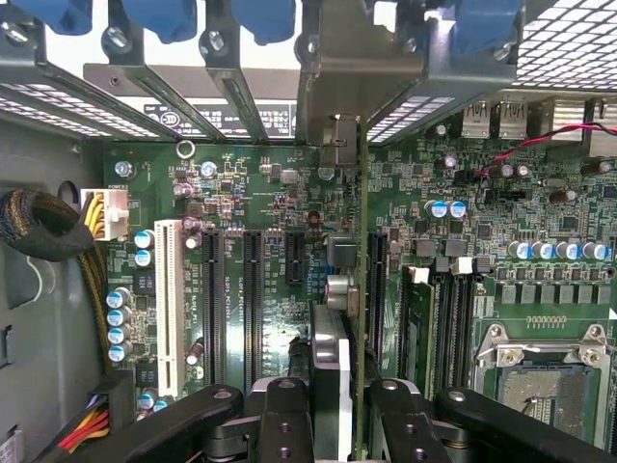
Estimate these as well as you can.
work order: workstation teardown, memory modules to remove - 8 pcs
Query: For this image, determine the depth of the spot at (187, 65).
Result: I'd estimate 8 cm.
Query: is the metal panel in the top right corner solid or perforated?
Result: perforated
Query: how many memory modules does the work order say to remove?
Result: the work order says to remove 8 memory modules.
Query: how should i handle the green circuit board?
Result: ground yourself and hold it by the edges
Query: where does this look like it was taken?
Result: inside an open computer case
